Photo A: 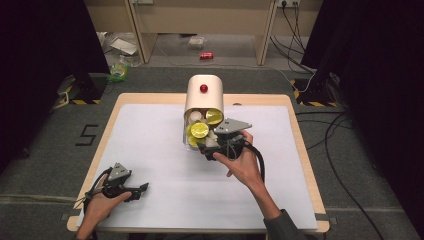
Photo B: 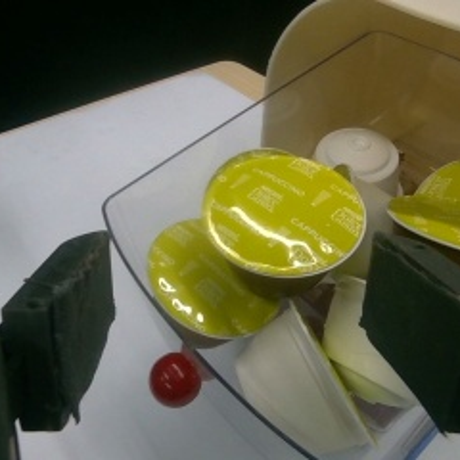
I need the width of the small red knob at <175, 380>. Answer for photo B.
Roughly 0.6 inches
